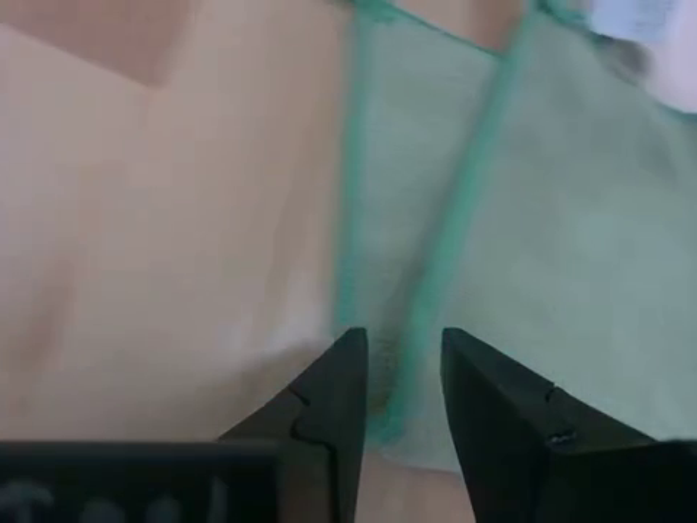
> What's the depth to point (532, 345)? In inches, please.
Estimated at 5.8 in.
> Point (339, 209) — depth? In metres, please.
Roughly 0.131 m.
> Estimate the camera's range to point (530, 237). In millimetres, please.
The camera is 159 mm from point (530, 237).
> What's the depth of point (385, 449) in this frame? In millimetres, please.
About 118 mm from the camera.
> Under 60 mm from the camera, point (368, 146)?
No
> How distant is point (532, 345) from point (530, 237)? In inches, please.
About 1.4 in, straight-line.
